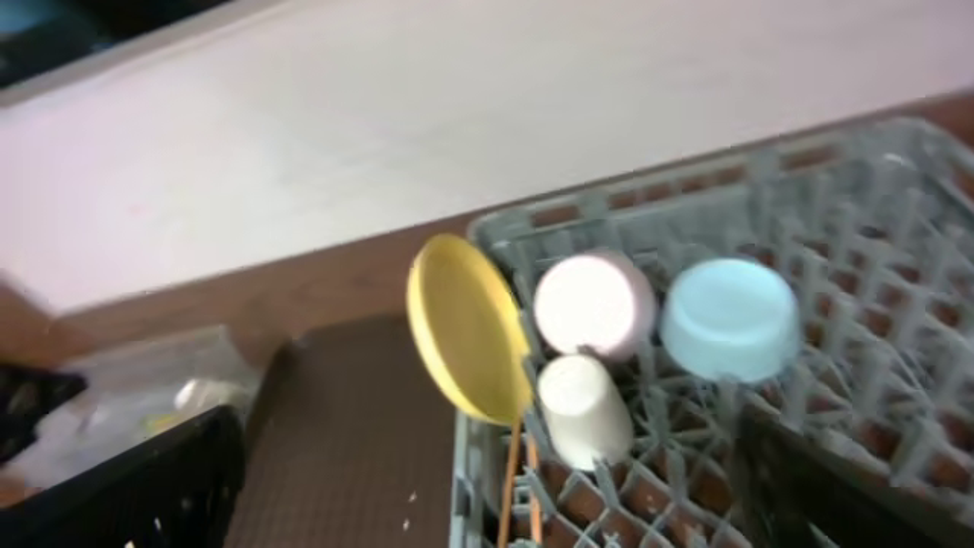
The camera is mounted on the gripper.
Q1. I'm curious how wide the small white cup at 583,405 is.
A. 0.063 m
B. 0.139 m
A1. A.

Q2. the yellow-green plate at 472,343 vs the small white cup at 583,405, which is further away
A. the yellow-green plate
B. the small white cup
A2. A.

